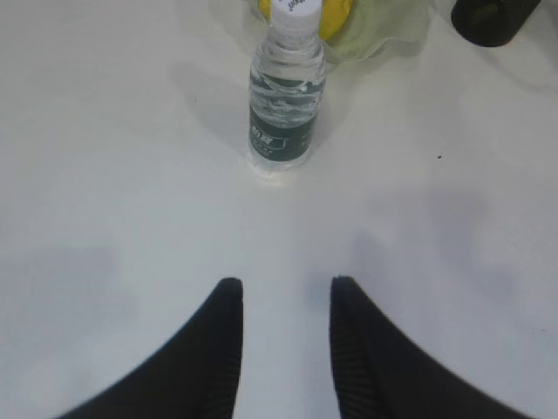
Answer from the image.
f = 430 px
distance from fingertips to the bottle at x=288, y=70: 209 mm
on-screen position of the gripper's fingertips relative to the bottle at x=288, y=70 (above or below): below
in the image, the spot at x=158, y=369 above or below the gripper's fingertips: below
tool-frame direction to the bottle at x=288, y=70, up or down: up
